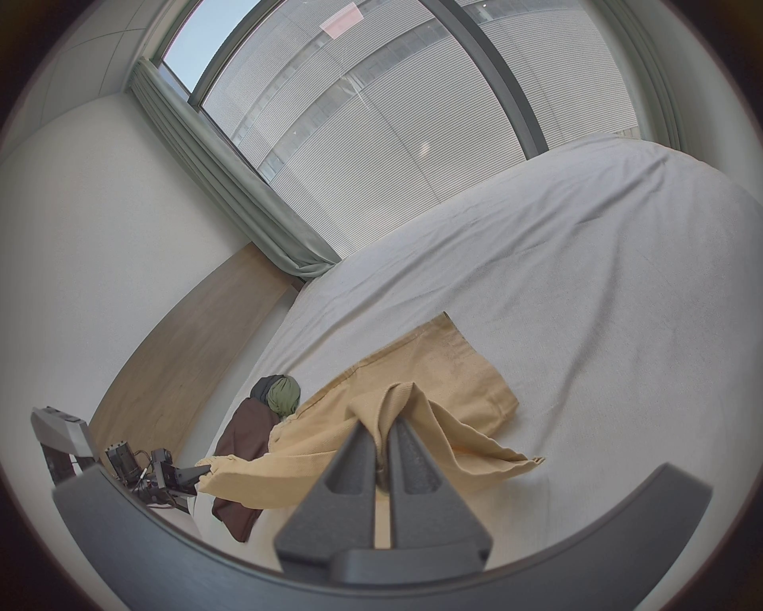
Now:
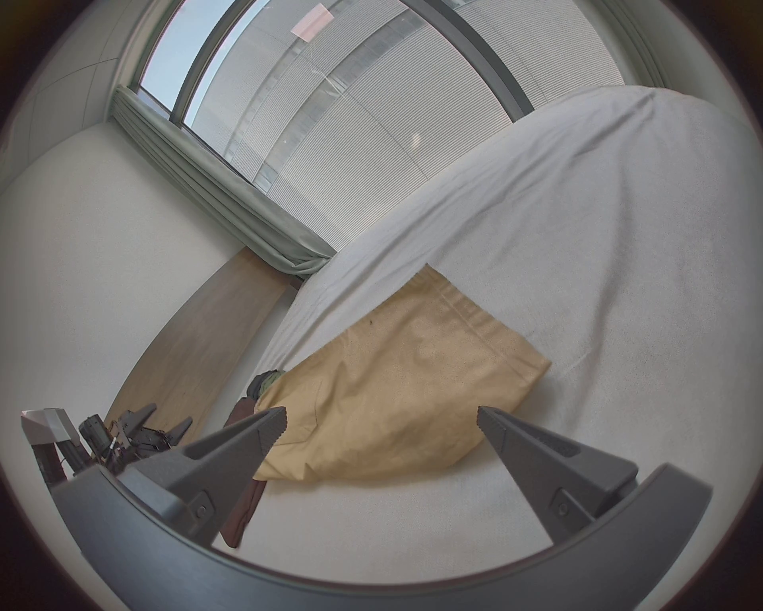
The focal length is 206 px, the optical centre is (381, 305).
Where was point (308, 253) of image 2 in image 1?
[313, 257]
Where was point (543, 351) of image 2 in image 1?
[523, 398]
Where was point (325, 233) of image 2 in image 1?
[331, 239]
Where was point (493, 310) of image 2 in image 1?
[490, 359]
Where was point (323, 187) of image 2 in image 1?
[335, 194]
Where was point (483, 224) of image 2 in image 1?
[491, 274]
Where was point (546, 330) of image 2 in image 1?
[529, 383]
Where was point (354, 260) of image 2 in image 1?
[362, 275]
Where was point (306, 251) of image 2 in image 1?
[312, 255]
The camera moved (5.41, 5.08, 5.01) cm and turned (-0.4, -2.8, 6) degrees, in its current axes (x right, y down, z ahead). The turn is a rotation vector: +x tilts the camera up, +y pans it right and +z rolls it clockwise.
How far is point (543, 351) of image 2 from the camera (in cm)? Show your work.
In image 1: (523, 398)
Lens distortion: too large to triangulate
Estimated depth ≈ 13.9 cm
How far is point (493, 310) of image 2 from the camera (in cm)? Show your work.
In image 1: (490, 359)
Lens distortion: too large to triangulate
Estimated depth ≈ 20.3 cm
